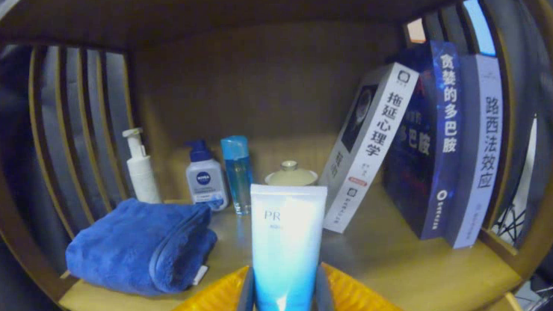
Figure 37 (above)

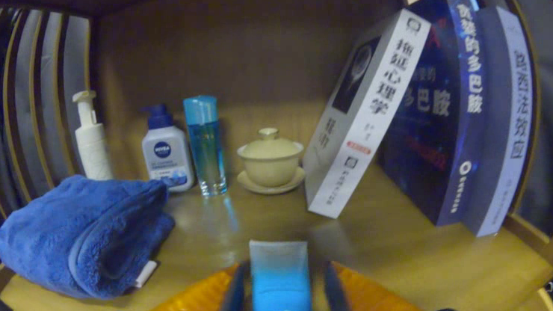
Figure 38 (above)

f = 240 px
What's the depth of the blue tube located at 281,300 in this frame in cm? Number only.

10.7

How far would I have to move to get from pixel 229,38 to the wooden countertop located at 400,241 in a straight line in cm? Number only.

37.2

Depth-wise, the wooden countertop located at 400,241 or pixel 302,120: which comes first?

wooden countertop located at 400,241

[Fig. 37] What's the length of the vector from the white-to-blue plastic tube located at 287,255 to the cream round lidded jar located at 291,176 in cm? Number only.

24.7

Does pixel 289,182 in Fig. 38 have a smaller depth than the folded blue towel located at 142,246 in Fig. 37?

no

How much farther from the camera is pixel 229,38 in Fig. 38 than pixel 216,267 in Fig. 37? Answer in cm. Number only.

7.2

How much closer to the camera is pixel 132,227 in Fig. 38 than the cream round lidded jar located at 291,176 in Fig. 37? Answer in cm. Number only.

19.9

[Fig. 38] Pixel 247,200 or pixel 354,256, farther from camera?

pixel 247,200

